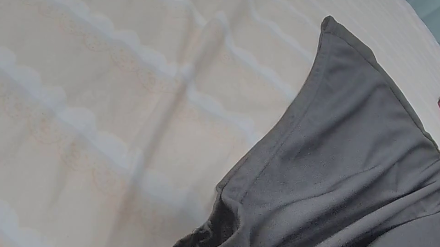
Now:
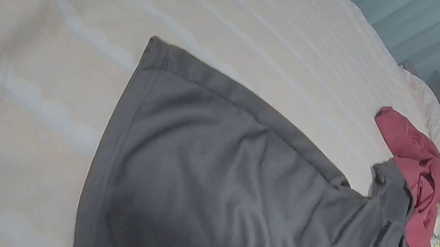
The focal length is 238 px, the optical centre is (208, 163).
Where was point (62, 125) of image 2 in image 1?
[277, 82]
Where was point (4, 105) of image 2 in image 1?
[238, 64]
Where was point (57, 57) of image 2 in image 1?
[258, 37]
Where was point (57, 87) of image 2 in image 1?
[266, 57]
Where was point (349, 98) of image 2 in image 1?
[418, 84]
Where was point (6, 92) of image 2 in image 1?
[236, 55]
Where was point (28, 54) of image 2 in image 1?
[239, 32]
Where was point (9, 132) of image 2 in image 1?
[247, 82]
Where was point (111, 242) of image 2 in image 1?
[323, 159]
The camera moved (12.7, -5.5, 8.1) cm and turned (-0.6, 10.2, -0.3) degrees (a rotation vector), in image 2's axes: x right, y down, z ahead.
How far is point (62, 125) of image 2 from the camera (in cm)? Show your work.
Match in image 1: (277, 82)
Lens distortion: too large to triangulate
Estimated depth ≈ 14.7 cm
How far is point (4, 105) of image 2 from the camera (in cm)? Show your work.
Match in image 1: (238, 64)
Lens distortion: too large to triangulate
Estimated depth ≈ 12.7 cm
